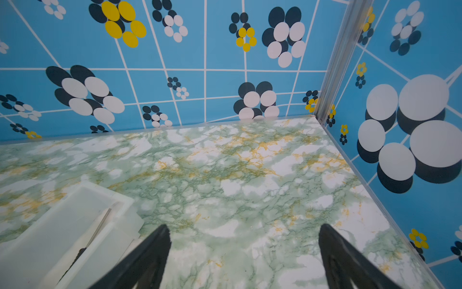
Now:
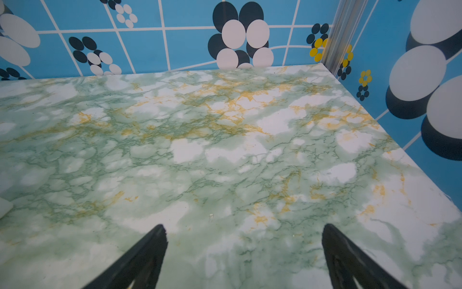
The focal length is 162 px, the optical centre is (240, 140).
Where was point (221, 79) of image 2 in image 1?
[244, 131]
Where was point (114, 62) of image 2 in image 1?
[168, 119]
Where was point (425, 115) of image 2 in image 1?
[378, 162]
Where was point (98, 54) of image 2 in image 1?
[159, 114]
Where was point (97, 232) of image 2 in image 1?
[193, 236]
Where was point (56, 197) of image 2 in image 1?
[164, 217]
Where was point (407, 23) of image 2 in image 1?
[364, 103]
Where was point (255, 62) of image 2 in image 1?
[266, 115]
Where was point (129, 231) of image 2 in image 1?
[209, 235]
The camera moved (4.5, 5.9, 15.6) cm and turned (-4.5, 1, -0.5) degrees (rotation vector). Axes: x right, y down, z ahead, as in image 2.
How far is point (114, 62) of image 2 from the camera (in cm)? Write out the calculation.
Match in image 1: (168, 119)
Lens distortion: small
Without the rotation = (168, 119) rotated by (4.5, -1, 0.5) degrees = (164, 105)
Parallax in x = 164 - 114 = 50 px
Pixels from centre = 164 - 240 = -76 px
Depth = (focal length * move right - pixels from centre * move ahead) / parallax = (162 * 4.5 - (-76) * 15.6) / 50 = (729 - (-1185.6)) / 50 = 1914.6 / 50 = 38.3 cm
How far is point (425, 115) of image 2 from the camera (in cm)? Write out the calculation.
Match in image 1: (378, 162)
Lens distortion: small
Without the rotation = (378, 162) rotated by (4.5, -1, 0.5) degrees = (372, 150)
Parallax in x = 372 - 425 = -53 px
Pixels from centre = 372 - 240 = 132 px
Depth = (focal length * move right - pixels from centre * move ahead) / parallax = (162 * 4.5 - 132 * 15.6) / (-53) = (729 - 2059.2) / (-53) = -1330.2 / (-53) = 25.1 cm
